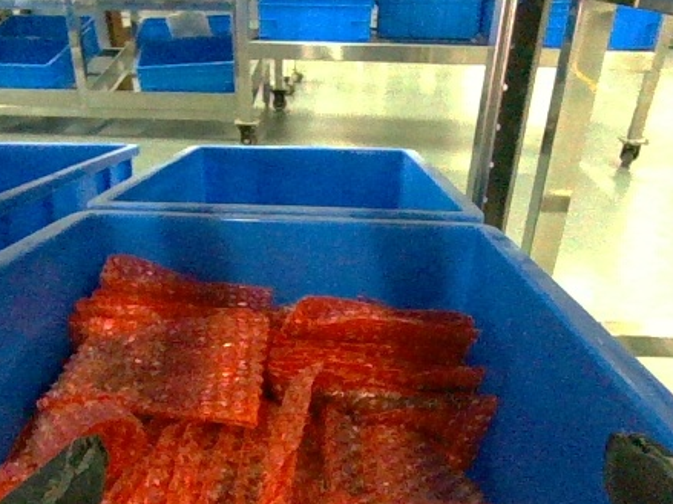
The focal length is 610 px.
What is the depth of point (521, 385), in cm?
35.9
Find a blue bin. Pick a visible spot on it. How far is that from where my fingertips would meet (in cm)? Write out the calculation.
Where the fingertips would meet: at (349, 461), depth ≈ 10.1 cm
Blue bin: at (261, 180), depth ≈ 95.9 cm
Forward = object depth - fingertip depth = 95.9 - 10.1 = 85.8 cm
Right of the fingertips ≈ -6.1 cm
Down from the fingertips ≈ -24.7 cm
Straight-line distance = √(forward² + right² + down²) = √(85.8² + (-6.1)² + (-24.7)²) = 89.5 cm
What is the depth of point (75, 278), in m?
0.466
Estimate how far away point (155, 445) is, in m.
0.331
